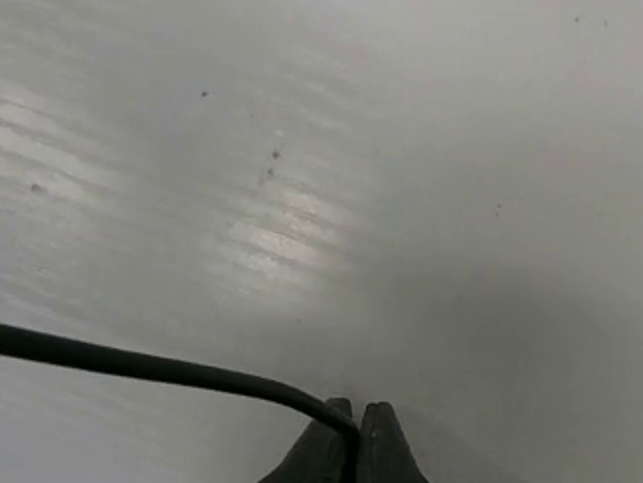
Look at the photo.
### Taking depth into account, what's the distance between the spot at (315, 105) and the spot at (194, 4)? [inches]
Approximately 1.2 in.

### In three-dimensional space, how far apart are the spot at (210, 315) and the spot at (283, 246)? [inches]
Approximately 0.8 in.

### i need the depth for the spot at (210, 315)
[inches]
Approximately 5.9 in.

